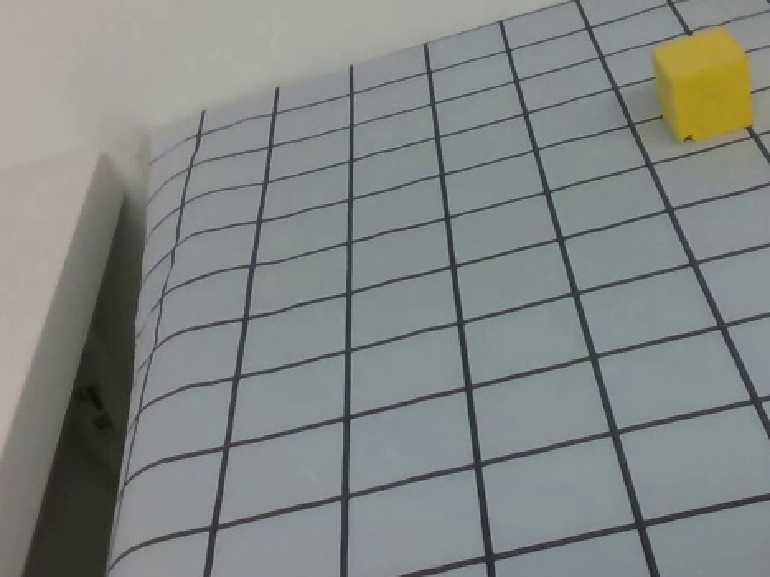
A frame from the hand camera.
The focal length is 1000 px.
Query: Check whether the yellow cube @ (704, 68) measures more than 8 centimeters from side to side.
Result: no
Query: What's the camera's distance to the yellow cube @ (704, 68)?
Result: roughly 44.4 centimeters
